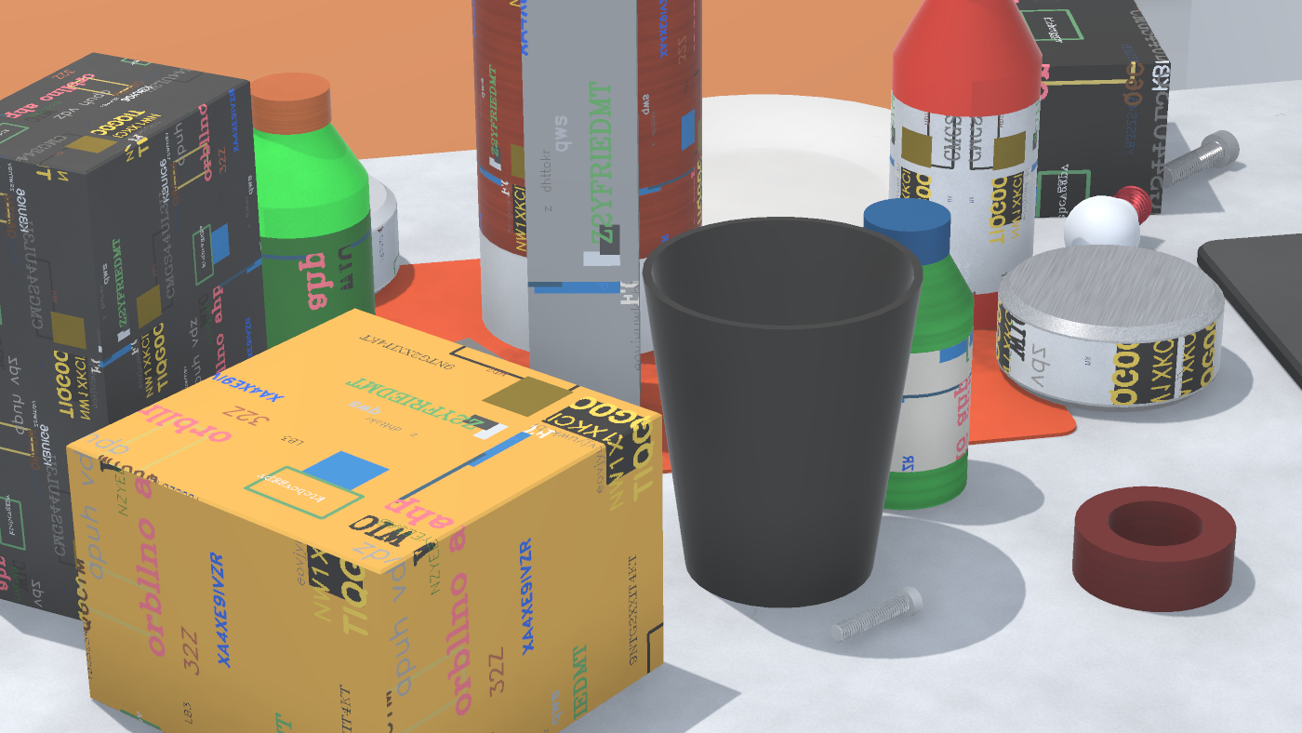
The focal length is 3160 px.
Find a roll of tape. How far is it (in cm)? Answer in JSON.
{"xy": [1153, 549], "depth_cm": 104.5}
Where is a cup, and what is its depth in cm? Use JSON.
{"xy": [781, 398], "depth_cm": 100.5}
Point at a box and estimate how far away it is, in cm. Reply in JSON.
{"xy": [370, 543], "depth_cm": 90.3}
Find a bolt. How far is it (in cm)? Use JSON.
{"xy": [1202, 157], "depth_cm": 138.4}
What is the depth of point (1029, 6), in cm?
138.8
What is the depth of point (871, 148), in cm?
139.8
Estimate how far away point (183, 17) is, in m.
1.72
